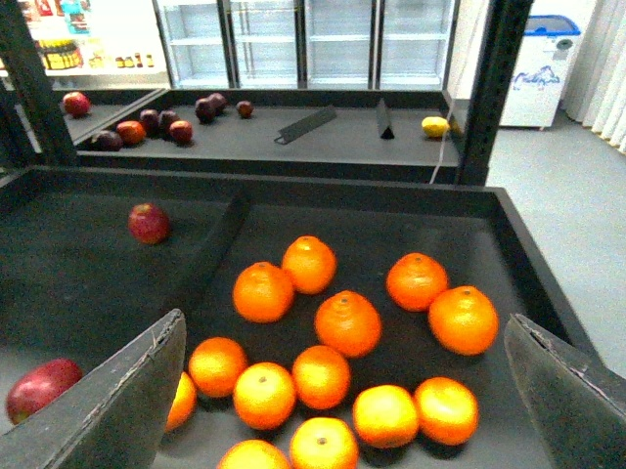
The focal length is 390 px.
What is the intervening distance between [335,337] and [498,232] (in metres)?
0.484

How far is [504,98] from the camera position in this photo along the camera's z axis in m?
0.848

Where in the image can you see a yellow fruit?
(434, 127)

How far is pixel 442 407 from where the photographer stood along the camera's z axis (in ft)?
1.454

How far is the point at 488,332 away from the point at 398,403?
0.569 ft

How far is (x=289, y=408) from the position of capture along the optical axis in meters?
0.470

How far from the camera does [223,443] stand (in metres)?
0.464

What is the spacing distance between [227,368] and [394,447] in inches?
8.90

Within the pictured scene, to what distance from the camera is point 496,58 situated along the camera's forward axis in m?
0.790

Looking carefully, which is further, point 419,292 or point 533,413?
point 419,292

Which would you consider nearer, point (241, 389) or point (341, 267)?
point (241, 389)

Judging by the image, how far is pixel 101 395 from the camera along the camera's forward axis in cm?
6.8

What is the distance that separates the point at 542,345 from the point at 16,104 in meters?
1.377

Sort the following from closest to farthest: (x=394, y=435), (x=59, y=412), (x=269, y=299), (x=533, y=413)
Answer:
(x=59, y=412), (x=533, y=413), (x=394, y=435), (x=269, y=299)

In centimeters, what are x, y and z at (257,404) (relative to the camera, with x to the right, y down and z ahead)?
(-6.5, 19.3, 45.4)

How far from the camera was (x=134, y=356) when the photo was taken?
78 millimetres

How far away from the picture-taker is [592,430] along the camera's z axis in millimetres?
73

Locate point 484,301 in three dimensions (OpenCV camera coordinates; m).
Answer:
(0.243, 0.088, 0.550)
